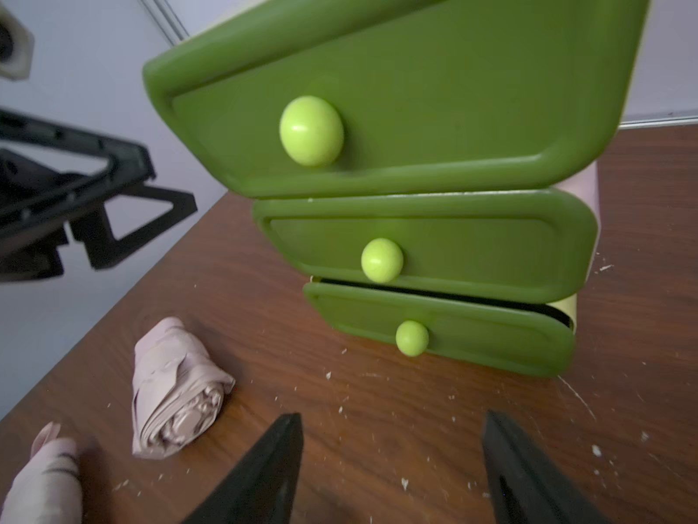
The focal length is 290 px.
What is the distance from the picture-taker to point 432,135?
0.108m

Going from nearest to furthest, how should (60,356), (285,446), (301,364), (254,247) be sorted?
(285,446)
(301,364)
(254,247)
(60,356)

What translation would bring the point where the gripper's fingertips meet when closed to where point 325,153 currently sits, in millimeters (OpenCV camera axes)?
(-18, -91, 23)

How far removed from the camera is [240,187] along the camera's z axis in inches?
6.99

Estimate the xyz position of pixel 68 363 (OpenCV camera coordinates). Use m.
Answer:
(-0.418, 0.142, 0.481)

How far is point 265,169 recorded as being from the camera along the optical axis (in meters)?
0.158

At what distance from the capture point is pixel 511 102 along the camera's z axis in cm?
9.0

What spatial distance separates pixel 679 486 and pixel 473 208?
0.179 metres

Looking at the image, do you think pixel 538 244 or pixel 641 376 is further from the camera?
pixel 641 376

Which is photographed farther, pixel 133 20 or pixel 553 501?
pixel 133 20

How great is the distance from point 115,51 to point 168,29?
10.3 cm

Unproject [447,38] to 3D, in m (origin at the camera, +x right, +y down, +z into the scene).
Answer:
(0.029, -0.062, 0.085)

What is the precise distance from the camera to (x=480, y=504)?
6.75 inches

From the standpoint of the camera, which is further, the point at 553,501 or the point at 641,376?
the point at 641,376

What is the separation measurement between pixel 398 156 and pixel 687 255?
0.834ft

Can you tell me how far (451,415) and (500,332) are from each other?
3.05 inches

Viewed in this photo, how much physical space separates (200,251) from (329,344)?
0.363m

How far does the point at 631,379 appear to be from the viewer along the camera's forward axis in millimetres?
172

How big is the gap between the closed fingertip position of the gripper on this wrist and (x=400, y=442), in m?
0.142

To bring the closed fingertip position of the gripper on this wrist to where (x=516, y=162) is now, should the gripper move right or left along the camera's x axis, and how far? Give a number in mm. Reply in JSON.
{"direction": "right", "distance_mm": 51}

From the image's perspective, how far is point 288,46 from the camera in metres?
0.106

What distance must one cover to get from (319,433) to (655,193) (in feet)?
1.183

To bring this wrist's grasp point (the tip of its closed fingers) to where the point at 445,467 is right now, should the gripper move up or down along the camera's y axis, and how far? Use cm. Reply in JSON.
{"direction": "down", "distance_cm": 7.8}

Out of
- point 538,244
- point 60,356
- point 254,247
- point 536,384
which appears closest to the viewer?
point 538,244

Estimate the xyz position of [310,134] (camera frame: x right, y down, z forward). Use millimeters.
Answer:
(-14, -45, 113)

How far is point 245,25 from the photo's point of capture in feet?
0.362

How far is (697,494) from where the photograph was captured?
0.134 metres
